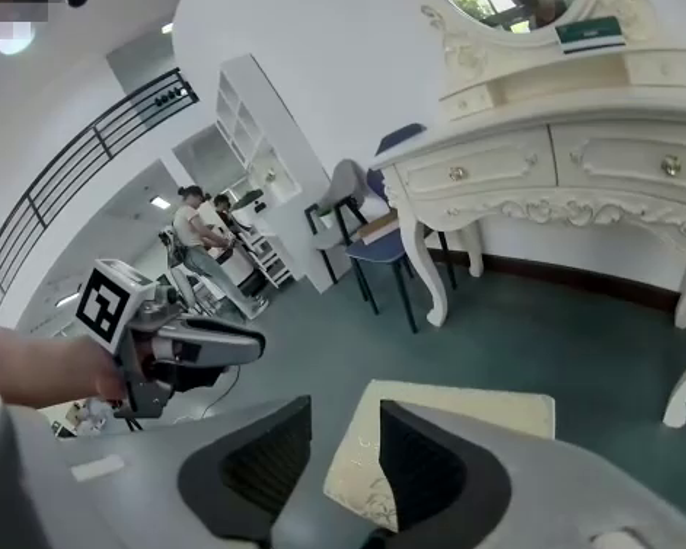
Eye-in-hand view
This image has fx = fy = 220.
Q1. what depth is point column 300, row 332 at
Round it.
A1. about 5 feet

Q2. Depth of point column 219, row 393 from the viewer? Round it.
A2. about 5 feet

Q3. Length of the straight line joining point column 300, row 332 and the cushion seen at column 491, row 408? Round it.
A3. about 4 feet

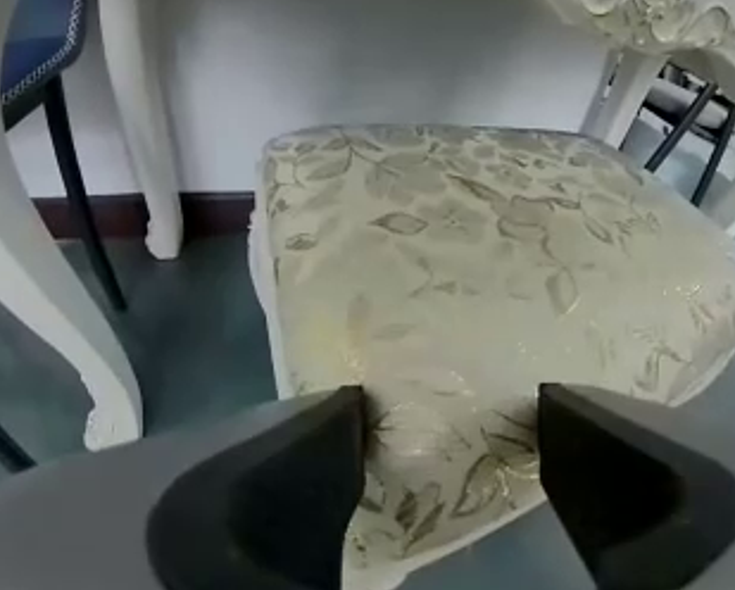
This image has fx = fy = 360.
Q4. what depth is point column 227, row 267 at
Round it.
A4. about 2 feet

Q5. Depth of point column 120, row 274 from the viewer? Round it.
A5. about 2 feet

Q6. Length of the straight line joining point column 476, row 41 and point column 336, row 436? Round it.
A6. about 2 feet

